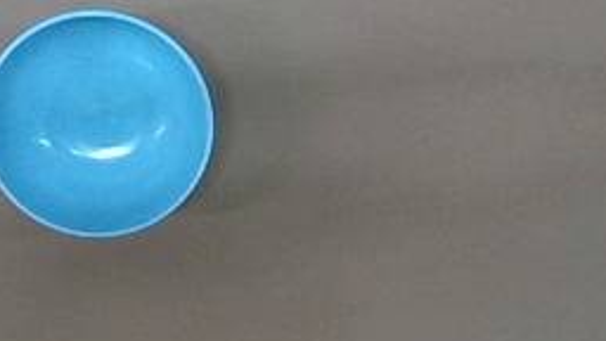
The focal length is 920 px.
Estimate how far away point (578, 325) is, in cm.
62.3
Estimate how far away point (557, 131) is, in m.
0.596
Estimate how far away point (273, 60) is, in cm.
58.2
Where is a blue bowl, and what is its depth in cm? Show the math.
Location: (95, 119)
Edge pixels: (95, 10), (95, 235)
Span in pixels = 235 - 10 = 225 px
Real span ≈ 13.4 cm
Depth = focal length · real span / span in pixels = 920 · 13.4 / 225 = 54.8 cm
